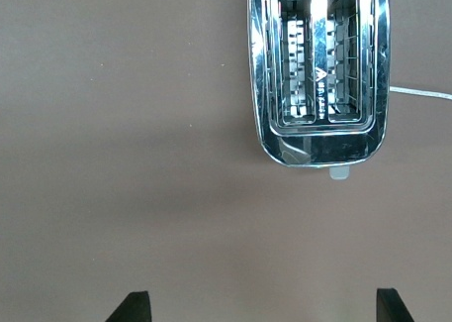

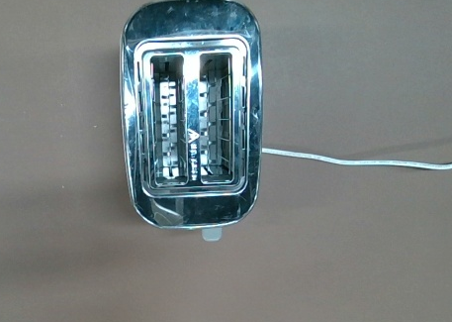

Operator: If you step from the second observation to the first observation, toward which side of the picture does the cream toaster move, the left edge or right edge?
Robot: Right edge.
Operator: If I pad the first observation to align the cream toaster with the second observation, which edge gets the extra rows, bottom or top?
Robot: Top.
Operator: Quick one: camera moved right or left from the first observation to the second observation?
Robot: Right.
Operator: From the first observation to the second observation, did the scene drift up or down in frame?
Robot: Down.
